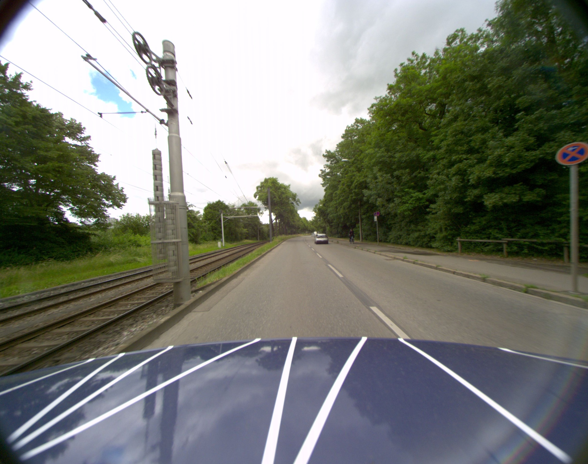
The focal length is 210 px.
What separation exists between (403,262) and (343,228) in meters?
37.8

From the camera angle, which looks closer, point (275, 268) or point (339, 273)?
point (339, 273)

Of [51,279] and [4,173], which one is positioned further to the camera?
[4,173]

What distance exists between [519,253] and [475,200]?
122 inches

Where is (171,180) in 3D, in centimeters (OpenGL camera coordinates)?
(-316, 137, -526)

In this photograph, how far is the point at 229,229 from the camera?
54.9 metres

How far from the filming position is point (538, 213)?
32.3 ft

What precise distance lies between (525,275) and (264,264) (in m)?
10.4

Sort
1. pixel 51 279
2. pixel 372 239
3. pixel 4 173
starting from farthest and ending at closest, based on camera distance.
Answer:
1. pixel 372 239
2. pixel 4 173
3. pixel 51 279

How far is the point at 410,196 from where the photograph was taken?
1362 cm

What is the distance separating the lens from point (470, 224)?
37.9ft

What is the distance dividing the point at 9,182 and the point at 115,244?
941cm

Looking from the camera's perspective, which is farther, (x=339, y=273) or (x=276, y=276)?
(x=339, y=273)

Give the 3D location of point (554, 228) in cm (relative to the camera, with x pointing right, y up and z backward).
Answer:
(1065, 22, -848)

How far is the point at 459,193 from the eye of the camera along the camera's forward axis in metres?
9.85

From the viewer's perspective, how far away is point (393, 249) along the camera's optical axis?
1733 cm

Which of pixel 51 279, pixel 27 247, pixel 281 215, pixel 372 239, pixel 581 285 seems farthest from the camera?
pixel 281 215

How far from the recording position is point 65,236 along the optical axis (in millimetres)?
16440

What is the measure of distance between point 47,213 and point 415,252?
79.0ft

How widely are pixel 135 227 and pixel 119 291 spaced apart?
2995 cm

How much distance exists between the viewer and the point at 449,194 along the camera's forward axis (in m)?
10.4

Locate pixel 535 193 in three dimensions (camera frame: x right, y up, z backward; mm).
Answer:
(10652, 1808, -9159)

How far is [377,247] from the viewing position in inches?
816
